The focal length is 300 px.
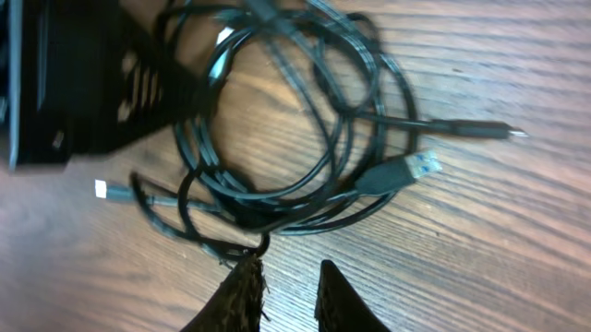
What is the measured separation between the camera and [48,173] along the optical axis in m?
0.26

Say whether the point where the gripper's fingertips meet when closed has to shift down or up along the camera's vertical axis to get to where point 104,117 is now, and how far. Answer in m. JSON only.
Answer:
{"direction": "up", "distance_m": 0.052}

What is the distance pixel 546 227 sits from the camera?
0.15 m

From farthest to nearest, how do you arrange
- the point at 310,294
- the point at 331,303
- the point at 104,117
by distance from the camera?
the point at 310,294 > the point at 104,117 > the point at 331,303

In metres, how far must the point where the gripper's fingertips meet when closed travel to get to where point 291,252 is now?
0.10

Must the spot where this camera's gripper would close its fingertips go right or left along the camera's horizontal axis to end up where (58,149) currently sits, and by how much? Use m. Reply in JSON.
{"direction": "left", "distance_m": 0.070}

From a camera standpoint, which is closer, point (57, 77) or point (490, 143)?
point (57, 77)

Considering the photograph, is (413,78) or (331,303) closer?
(331,303)

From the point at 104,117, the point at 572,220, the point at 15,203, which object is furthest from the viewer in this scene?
the point at 15,203

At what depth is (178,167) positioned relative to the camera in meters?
0.21

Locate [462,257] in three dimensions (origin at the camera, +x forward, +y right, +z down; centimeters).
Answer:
(16.2, 9.2, 5.1)

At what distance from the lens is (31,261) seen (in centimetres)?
27.2

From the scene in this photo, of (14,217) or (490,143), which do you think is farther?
(14,217)

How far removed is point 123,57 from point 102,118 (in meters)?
0.03

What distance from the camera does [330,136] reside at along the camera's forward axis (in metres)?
0.18

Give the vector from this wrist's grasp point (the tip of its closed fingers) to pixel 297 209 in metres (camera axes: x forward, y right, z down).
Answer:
(0.086, 0.003, -0.008)

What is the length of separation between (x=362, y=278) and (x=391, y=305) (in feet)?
0.07

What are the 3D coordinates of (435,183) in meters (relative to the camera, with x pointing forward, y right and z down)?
(0.163, 0.078, 0.010)

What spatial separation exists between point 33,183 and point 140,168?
123 mm

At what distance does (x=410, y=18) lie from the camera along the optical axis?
161 millimetres

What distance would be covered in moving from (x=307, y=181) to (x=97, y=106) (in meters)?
0.12

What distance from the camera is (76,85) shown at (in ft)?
0.30

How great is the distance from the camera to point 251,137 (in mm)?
194

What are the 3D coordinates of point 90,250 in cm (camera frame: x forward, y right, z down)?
(24.7, -16.8, 7.1)

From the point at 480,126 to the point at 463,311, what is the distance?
0.333 feet

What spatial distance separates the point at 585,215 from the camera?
0.14m

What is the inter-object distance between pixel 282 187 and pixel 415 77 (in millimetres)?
100
